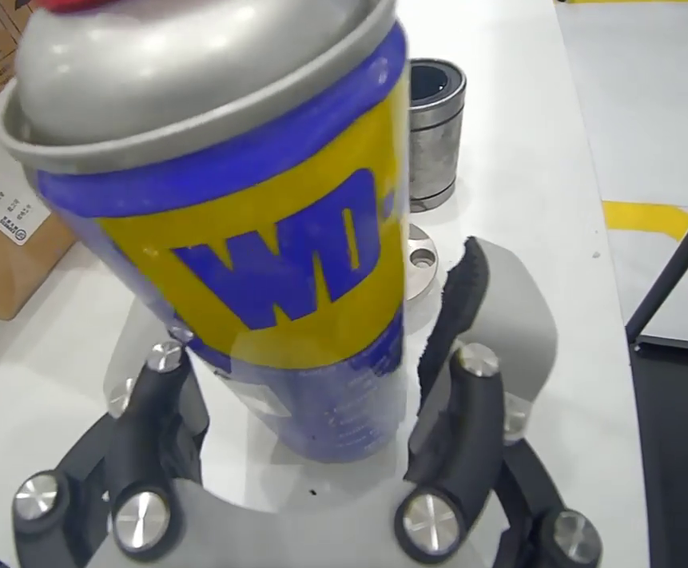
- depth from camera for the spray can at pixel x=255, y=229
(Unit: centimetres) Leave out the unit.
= 5
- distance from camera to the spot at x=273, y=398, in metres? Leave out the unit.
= 0.10
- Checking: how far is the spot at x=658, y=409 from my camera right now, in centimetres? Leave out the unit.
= 68
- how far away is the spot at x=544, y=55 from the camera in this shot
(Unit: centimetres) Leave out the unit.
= 31
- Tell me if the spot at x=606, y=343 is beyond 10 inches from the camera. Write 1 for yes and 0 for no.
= 0
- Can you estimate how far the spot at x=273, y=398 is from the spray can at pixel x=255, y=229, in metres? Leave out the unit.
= 0.06
